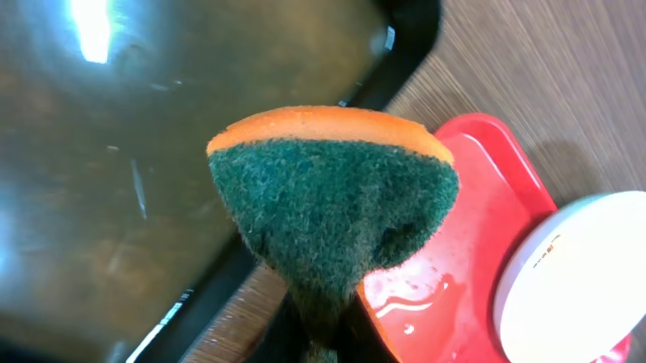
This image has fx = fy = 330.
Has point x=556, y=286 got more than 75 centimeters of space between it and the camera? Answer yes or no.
no
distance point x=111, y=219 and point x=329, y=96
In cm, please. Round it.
13 centimeters
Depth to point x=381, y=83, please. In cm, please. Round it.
19 centimeters
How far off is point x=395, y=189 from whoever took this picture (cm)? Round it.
7 centimeters
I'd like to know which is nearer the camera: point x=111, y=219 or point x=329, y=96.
point x=111, y=219
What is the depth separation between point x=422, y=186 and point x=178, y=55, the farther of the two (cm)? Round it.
8 centimeters
